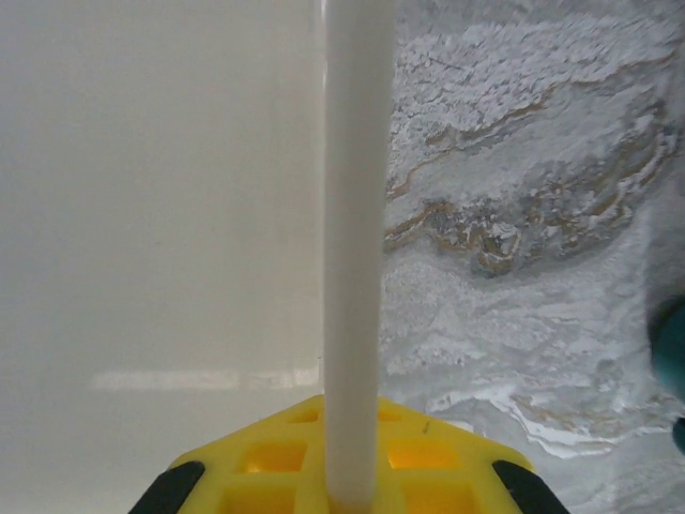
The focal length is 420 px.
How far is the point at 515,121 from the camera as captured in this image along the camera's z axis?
0.16m

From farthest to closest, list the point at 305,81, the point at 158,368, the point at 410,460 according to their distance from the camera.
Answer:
the point at 158,368
the point at 305,81
the point at 410,460

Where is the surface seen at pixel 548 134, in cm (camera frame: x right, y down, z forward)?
(8.1, -4.9, 16.4)

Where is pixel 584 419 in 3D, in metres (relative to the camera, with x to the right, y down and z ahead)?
(0.128, 0.086, 0.220)

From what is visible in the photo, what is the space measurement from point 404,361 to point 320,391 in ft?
0.13

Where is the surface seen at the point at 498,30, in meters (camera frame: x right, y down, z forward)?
(0.055, -0.081, 0.148)

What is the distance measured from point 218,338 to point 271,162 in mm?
71

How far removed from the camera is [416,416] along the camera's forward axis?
80 mm

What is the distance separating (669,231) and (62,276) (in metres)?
0.25

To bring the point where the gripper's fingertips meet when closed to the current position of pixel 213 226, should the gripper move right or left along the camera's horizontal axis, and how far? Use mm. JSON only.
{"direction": "left", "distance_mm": 47}

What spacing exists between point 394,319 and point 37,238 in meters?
0.13

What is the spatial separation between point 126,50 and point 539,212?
16.3 cm

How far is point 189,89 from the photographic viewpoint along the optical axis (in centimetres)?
13.4

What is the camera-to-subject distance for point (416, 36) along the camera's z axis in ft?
0.47

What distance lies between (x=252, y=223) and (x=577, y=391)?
0.18m

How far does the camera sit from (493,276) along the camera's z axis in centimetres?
18.1

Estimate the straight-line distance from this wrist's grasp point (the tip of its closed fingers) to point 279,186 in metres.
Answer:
0.09

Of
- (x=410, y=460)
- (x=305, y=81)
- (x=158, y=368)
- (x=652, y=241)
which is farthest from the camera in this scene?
(x=652, y=241)

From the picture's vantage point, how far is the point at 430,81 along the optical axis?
149 mm

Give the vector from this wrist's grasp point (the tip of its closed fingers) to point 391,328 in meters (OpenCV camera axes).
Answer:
(0.019, -0.005, 0.086)

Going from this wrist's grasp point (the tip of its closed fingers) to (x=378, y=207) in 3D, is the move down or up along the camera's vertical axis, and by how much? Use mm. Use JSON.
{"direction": "up", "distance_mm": 41}

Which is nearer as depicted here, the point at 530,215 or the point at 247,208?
the point at 247,208

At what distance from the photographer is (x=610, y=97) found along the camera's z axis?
6.47 inches

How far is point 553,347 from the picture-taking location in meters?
0.20

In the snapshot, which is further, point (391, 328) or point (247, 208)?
point (391, 328)

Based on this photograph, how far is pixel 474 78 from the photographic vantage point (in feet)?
0.50

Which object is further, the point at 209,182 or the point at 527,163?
the point at 527,163
